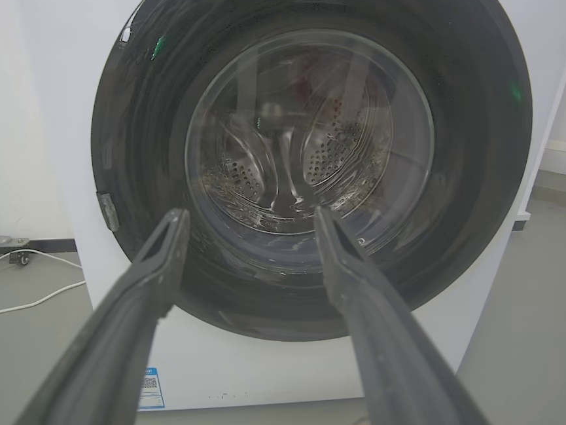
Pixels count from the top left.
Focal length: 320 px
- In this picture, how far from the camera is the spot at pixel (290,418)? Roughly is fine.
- 24 inches
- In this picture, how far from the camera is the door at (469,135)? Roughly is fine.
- 15 inches
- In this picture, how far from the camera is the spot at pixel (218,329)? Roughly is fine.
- 20 inches
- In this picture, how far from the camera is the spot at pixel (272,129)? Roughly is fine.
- 17 inches
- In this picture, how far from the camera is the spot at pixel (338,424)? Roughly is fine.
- 24 inches
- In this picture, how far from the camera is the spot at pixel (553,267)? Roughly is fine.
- 42 inches
